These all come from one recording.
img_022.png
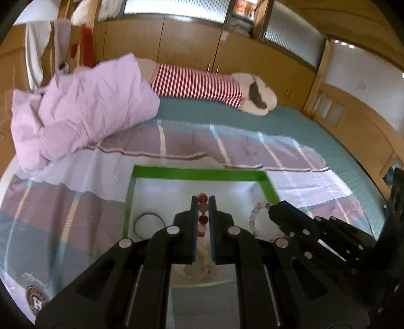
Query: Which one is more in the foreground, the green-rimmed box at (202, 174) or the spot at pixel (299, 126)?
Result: The closer one is the green-rimmed box at (202, 174).
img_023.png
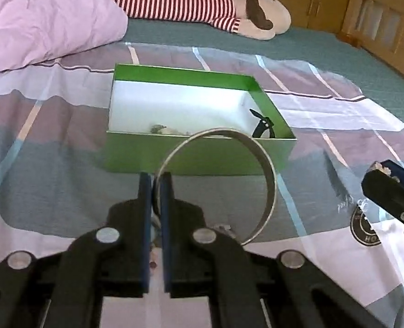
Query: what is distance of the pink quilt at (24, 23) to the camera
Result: Roughly 486mm.
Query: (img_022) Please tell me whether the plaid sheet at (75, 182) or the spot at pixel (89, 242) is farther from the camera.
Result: The plaid sheet at (75, 182) sits farther back.
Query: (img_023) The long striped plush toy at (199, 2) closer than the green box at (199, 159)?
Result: no
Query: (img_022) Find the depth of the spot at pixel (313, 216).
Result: Around 334mm.
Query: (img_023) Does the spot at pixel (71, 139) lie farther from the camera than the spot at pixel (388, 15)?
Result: no
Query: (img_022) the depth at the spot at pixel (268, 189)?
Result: It's roughly 301mm from the lens.
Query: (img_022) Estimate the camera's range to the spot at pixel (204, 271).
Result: Somewhere near 202mm.
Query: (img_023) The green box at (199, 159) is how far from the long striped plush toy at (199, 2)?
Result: ~860mm
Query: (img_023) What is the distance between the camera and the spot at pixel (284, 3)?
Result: It's 1332mm away.
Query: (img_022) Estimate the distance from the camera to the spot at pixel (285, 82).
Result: The camera is 1087mm from the spot at pixel (285, 82).
